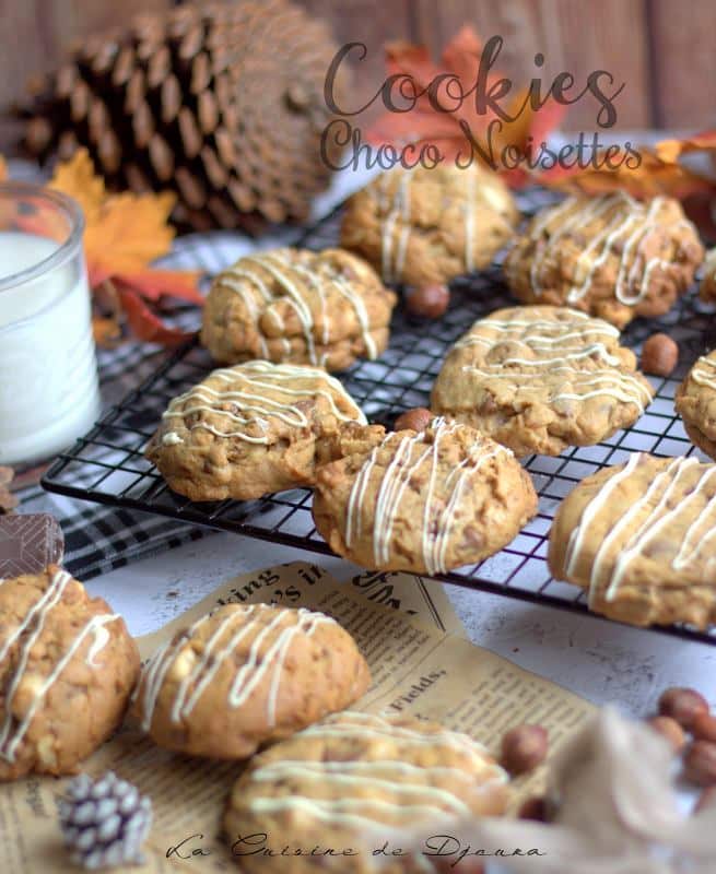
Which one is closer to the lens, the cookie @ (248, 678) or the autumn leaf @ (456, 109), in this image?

The cookie.

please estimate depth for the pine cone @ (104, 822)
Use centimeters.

~56.9 cm.

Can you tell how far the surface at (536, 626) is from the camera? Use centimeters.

~66.5 cm.

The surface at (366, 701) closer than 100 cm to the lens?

Yes.

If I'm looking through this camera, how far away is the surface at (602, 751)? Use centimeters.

~53.9 cm.

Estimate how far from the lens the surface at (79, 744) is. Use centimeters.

~60.8 cm.

